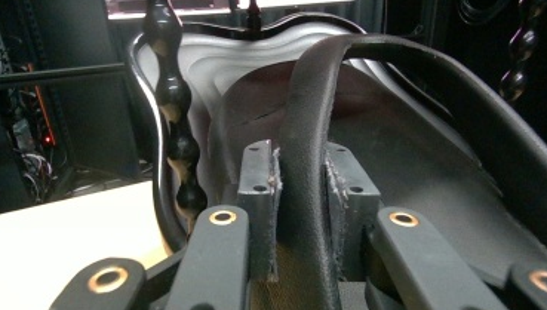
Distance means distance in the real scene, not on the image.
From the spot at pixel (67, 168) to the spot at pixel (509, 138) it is 193.3 cm.
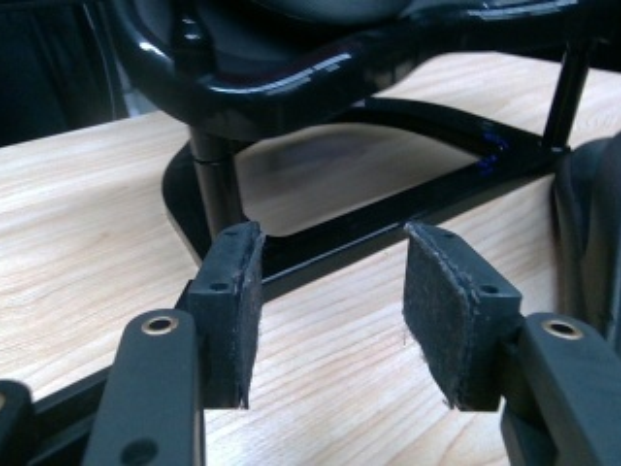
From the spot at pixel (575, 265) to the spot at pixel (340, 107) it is 13.0 cm.
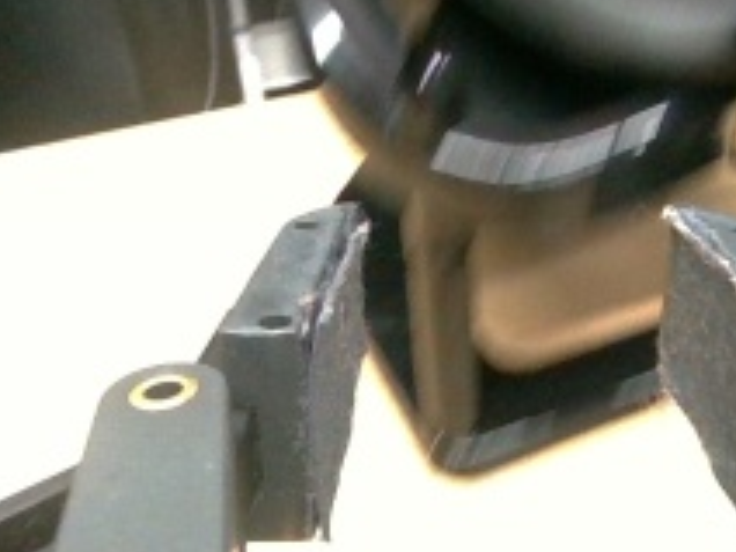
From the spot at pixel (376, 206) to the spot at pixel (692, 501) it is 19.0 cm.
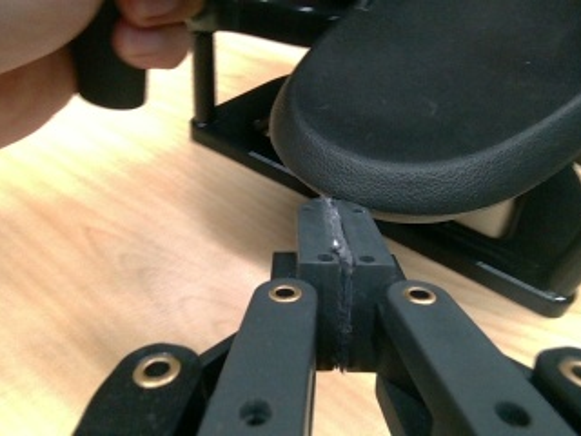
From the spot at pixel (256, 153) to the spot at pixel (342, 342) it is 20.3 cm.
